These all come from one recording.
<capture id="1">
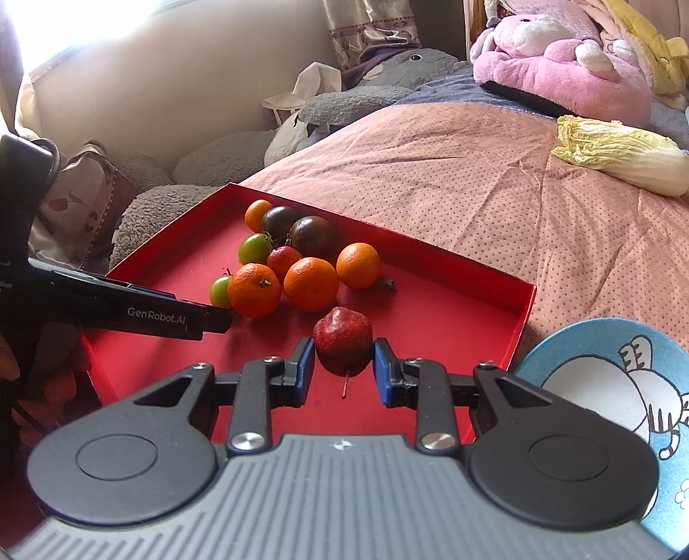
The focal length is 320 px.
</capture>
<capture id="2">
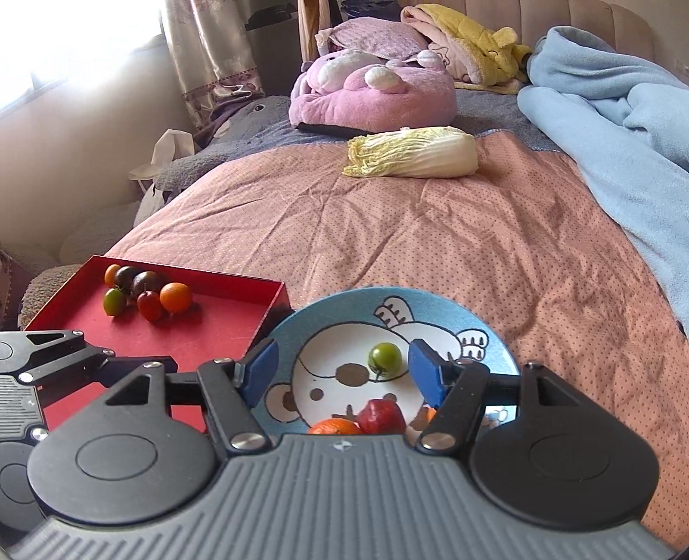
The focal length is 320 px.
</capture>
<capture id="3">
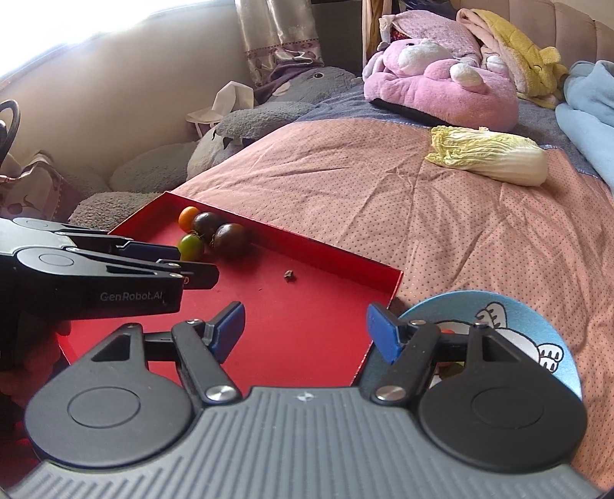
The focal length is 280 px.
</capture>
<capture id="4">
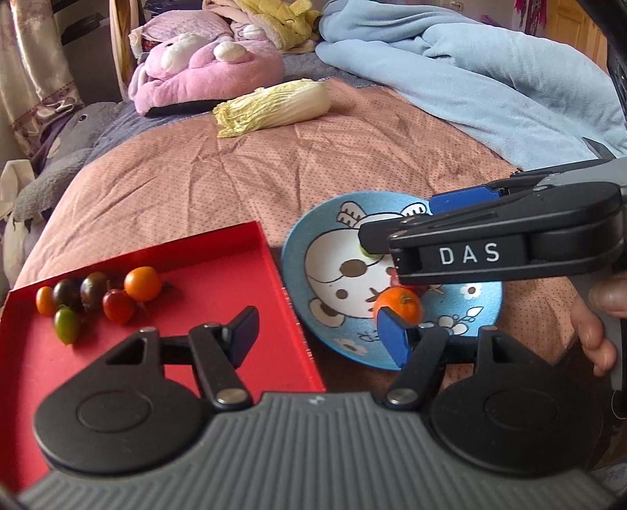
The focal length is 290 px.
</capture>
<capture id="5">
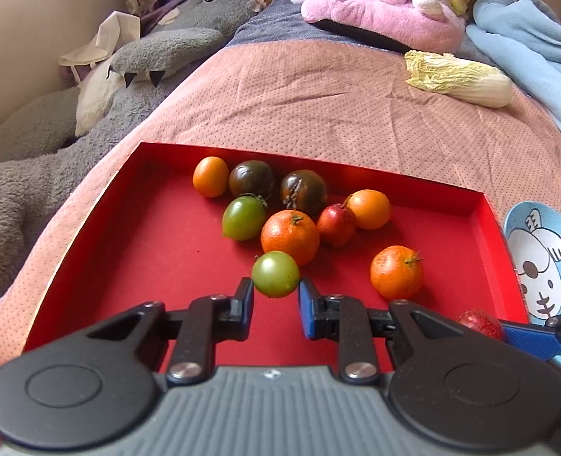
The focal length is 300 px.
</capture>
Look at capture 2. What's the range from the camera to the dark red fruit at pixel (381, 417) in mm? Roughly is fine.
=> 189
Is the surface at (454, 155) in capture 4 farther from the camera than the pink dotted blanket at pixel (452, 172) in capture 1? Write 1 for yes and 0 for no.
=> 1
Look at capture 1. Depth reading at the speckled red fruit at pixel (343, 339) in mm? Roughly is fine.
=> 130
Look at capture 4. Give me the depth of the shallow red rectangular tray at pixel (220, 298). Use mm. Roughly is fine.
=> 244
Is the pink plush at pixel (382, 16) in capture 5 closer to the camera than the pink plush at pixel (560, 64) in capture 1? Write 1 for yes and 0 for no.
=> 0
